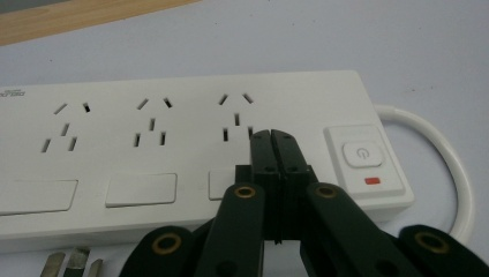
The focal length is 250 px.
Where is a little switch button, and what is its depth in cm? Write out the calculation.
Pixel: (362, 152)
Endpoints: (344, 155), (382, 155)
Size in pixels = 382 - 344 = 38 px
Physical size ≈ 1.8 cm
Depth = focal length × physical size / size in pixels = 250 × 1.8 / 38 = 11.8 cm
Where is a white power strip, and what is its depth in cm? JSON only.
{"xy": [122, 151], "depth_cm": 12.0}
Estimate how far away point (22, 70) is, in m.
0.185
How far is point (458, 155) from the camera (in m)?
0.149
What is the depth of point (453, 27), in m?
0.220
